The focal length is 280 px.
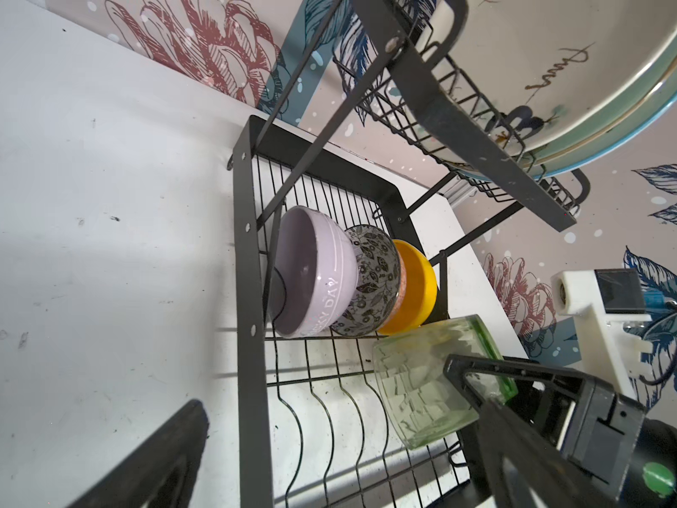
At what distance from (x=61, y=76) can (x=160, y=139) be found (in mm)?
100

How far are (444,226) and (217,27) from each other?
2.033 ft

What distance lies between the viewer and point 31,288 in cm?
20.4

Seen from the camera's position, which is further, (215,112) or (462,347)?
(215,112)

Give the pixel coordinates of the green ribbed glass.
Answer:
(420, 382)

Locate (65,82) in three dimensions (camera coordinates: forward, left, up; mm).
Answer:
(295, 284, 166)

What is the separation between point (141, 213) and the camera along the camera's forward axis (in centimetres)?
27.7

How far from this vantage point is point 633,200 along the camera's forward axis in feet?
1.942

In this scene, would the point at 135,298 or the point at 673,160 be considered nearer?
the point at 135,298

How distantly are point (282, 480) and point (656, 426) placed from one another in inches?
10.41

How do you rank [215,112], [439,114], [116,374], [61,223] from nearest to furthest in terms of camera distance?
1. [439,114]
2. [116,374]
3. [61,223]
4. [215,112]

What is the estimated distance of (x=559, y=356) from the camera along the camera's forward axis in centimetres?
67.3

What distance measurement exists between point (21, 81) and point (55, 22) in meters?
0.111

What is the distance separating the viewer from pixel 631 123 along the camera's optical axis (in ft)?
0.620

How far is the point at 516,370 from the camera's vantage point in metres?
0.190

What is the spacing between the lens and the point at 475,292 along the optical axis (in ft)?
2.169

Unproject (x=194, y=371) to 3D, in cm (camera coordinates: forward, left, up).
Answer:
(24.0, 12.0, -9.1)

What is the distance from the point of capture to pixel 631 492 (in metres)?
0.170
